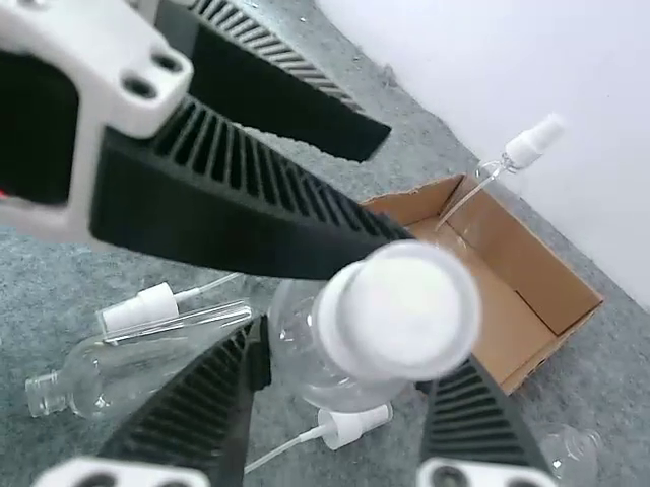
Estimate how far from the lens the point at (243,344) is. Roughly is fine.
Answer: around 5 inches
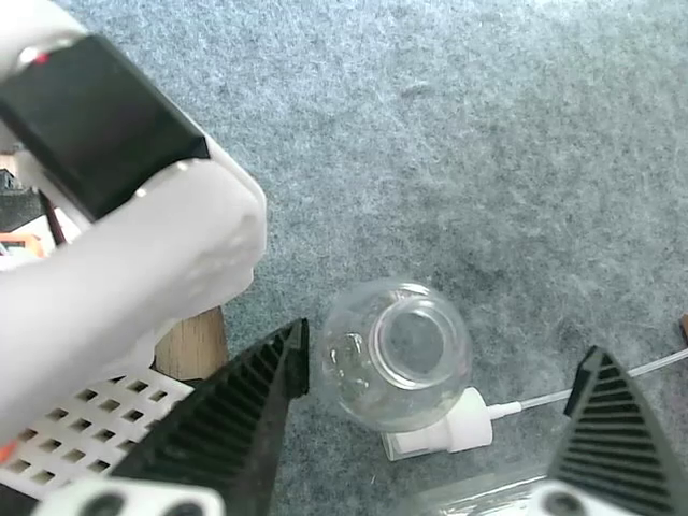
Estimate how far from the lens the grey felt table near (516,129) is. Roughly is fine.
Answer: around 10 inches
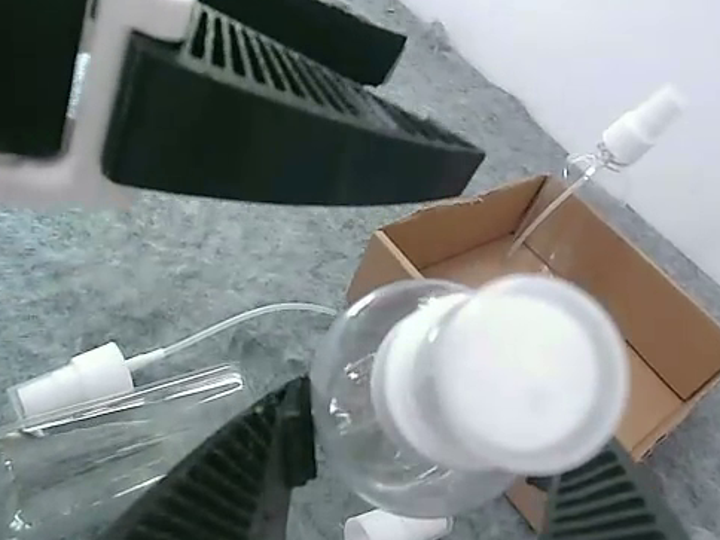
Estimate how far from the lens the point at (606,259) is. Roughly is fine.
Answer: around 16 inches
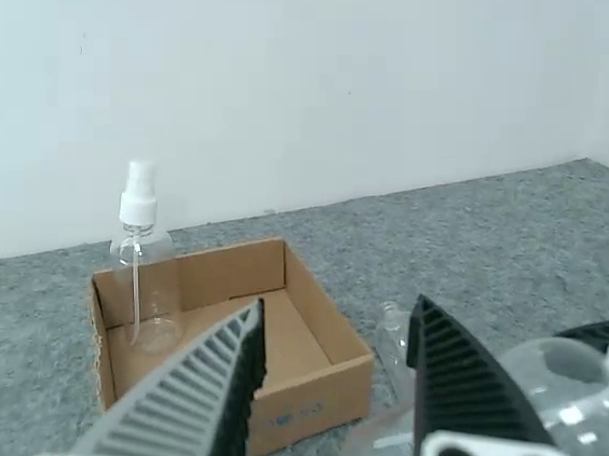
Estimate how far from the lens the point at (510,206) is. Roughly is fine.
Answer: around 27 inches
